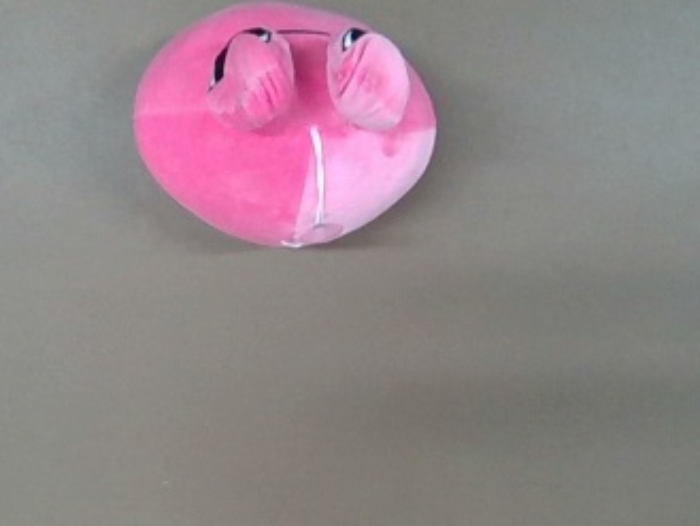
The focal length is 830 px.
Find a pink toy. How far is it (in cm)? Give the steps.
Position in the image: (281, 116)
Edge pixels: (190, 28), (377, 214)
Apparent size = √((377 − 190)² + (214 − 28)²) = 264 px
Physical size ≈ 15.9 cm
Depth = focal length × physical size / apparent size = 830 × 15.9 / 264 = 50.0 cm
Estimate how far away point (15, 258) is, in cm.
62.0
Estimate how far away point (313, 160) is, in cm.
47.3
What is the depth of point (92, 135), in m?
0.605
